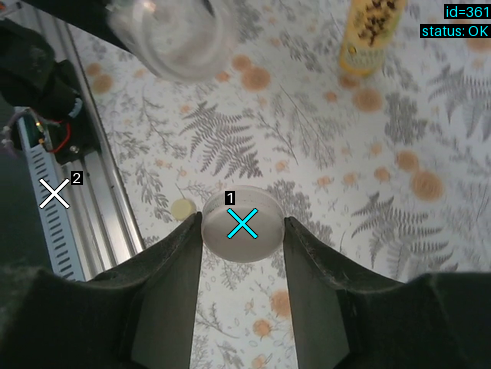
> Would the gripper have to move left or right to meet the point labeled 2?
left
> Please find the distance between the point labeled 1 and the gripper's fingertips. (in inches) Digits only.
0.6
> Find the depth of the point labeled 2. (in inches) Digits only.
18.1
